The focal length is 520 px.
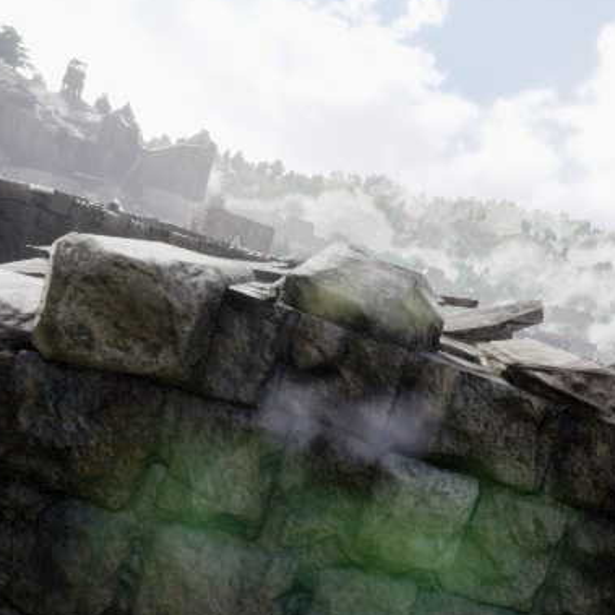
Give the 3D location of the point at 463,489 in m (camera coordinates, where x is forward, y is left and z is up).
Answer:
(1.61, -0.51, -0.60)

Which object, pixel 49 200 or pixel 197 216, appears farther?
pixel 197 216

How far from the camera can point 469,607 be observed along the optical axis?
1.67m

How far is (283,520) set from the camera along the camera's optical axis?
166 centimetres

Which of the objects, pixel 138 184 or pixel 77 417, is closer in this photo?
pixel 77 417

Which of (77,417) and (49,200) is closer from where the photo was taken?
(77,417)

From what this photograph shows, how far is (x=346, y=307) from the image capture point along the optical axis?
166 cm

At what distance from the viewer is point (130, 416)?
1655mm

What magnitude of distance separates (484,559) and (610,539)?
46 cm

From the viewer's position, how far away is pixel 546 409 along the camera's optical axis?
5.33 feet

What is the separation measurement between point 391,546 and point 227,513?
546mm

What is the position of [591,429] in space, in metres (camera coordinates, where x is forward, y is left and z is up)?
(1.63, -0.96, -0.41)

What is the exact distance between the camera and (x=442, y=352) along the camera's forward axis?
197cm

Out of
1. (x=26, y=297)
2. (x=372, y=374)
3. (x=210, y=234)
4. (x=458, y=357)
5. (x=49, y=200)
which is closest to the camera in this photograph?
(x=372, y=374)

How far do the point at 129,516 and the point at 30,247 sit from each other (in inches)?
388

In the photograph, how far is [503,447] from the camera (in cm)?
163

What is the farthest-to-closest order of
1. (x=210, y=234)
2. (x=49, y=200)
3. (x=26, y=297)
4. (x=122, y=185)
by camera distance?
(x=122, y=185) → (x=210, y=234) → (x=49, y=200) → (x=26, y=297)

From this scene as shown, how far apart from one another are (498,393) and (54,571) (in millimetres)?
1552

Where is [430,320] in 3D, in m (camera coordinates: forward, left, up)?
(1.84, -0.45, -0.05)

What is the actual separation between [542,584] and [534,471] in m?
0.42

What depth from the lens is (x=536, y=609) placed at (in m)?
1.67

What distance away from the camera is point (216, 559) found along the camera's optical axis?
1.68 metres

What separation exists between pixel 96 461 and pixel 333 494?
0.75m
